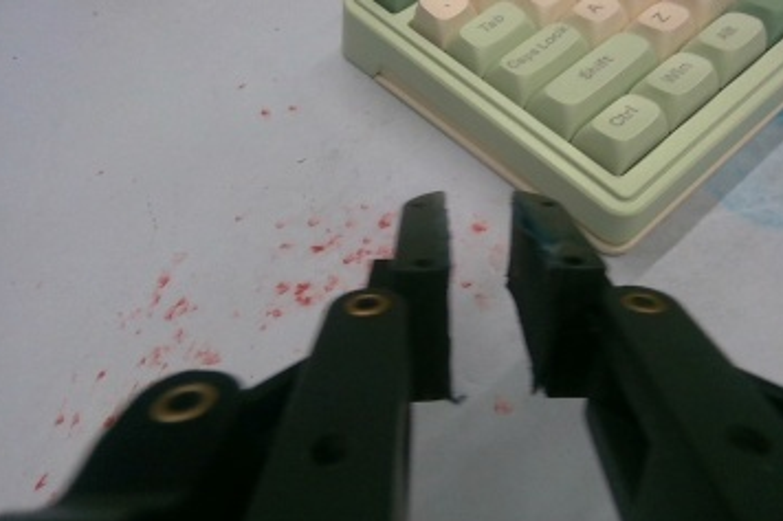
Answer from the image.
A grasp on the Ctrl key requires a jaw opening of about 0.022 m.
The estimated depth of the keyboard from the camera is 0.140 m.
